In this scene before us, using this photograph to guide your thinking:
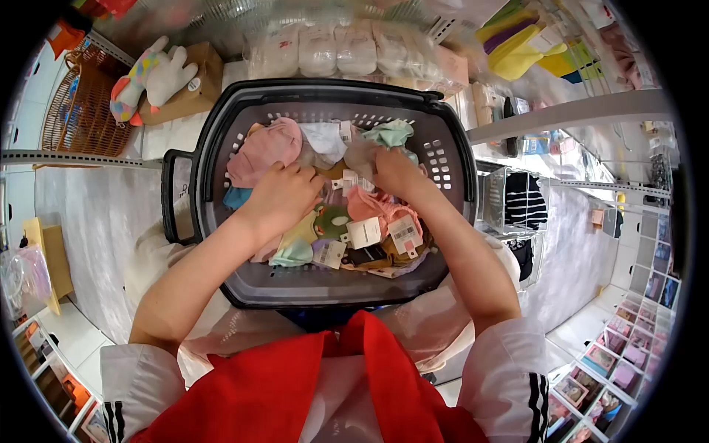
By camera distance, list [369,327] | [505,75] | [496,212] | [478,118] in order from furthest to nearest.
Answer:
[496,212]
[478,118]
[505,75]
[369,327]

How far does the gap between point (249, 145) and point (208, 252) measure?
24.1cm

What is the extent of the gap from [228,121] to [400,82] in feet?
1.151

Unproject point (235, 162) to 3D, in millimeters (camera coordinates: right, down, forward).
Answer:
(-192, -107, 371)

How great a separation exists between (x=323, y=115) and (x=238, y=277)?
0.330m

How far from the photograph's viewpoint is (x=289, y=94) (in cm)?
30.9

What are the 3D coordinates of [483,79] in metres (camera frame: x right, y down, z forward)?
(0.489, -0.490, 0.556)

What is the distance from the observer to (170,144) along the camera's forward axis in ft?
1.613

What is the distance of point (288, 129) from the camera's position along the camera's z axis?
37.7cm

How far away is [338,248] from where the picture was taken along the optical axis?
449 mm

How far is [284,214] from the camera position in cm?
26.0

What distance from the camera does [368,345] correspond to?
0.210 metres

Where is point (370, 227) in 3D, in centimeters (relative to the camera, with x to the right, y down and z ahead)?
(5.8, 1.2, 44.8)

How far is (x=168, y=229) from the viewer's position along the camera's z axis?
12.08 inches

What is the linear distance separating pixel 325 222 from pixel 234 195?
0.186 m

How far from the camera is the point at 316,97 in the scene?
12.43 inches

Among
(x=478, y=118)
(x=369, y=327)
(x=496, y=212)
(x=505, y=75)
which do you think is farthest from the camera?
(x=496, y=212)

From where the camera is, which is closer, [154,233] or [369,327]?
[369,327]

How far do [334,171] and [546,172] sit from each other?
903 millimetres

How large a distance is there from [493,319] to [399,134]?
356mm

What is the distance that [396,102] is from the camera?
33.2 centimetres

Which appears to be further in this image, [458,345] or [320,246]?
[320,246]
